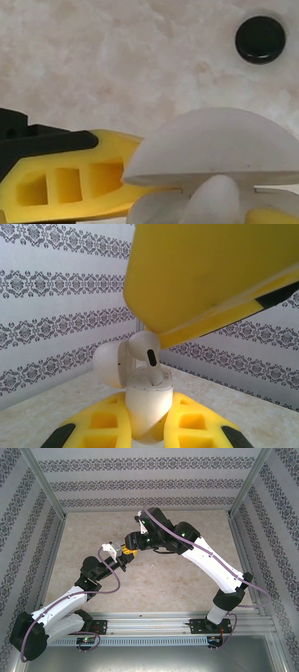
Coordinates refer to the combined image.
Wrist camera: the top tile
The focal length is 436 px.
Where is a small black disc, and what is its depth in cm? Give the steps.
Position in the image: (260, 38)
Endpoints: (235, 40), (286, 40)
Apparent size = 286 - 235 = 51 px
Actual size ~ 4.8 cm
Depth = focal length * actual size / apparent size = 436 * 4.8 / 51 = 41.0 cm
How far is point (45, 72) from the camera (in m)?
0.555
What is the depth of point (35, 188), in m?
0.137
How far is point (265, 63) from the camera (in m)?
0.430
